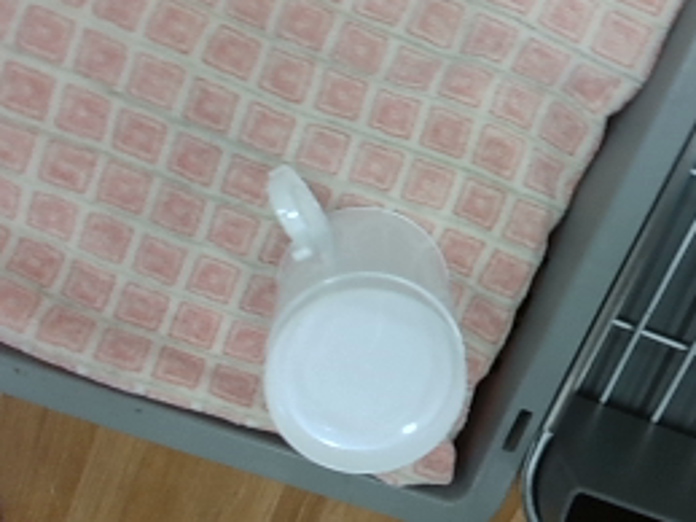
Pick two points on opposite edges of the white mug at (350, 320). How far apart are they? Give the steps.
Real size ~ 5.9 cm
Edge pixels: (274, 319), (454, 323)
Size in pixels = sqrt((454 - 274)**2 + (323 - 319)**2) = 180 px
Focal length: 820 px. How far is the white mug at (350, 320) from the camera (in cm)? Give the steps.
Distance = focal length * real size / size in pixels = 820 * 5.9 / 180 = 26.9 cm
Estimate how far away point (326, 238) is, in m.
0.30
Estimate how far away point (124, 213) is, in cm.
32.7
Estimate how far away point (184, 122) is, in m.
0.32
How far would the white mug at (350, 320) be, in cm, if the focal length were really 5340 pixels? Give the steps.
Distance = focal length * real size / size in pixels = 5340 * 5.9 / 180 = 175.0 cm
